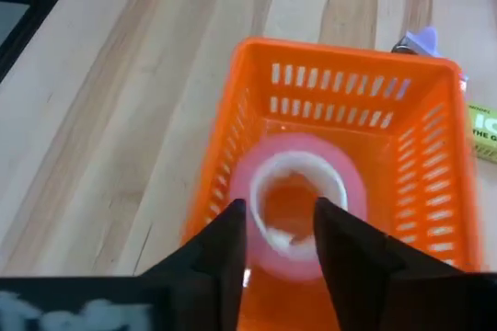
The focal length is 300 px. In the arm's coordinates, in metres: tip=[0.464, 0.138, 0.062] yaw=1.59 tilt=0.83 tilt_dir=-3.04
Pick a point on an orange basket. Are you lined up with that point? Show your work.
Orange basket: pixel (430, 157)
Where the gripper would land if lowered vertically: (288, 249)
Error right in the image ≈ 0.073 m
Error up in the image ≈ 0.039 m
Image right, in the arm's axes = (cos(yaw), sin(yaw)) = (cos(1.59), sin(1.59)) = (-0.019, 1.000)
Image up, in the arm's axes = (-sin(yaw), cos(yaw)) = (-1.000, -0.019)
Move = error right * image right + error up * image up = 0.073 * (-0.019, 1.000) + 0.039 * (-1.000, -0.019) = (-0.040, 0.072) m
New position = tip + move = (0.464, 0.138) + (-0.040, 0.072) = (0.424, 0.210) m
Length of the move = sqrt((-0.040)^2 + 0.072^2) = 0.082 m
Lined up (within 0.02 m)? 0.082 >= 0.02, so no
